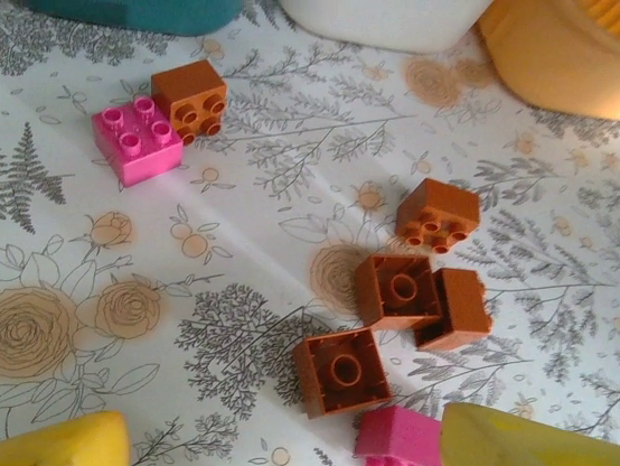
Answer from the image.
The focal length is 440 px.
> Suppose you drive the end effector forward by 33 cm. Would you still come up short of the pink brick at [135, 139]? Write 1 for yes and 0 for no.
0
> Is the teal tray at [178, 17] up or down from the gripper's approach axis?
up
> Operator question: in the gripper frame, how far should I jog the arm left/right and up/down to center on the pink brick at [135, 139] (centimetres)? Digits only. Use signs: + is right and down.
-6.6, -3.9
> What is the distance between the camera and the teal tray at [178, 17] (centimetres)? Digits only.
24.4
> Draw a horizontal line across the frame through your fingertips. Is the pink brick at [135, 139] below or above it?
above
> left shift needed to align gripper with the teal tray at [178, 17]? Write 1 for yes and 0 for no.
1
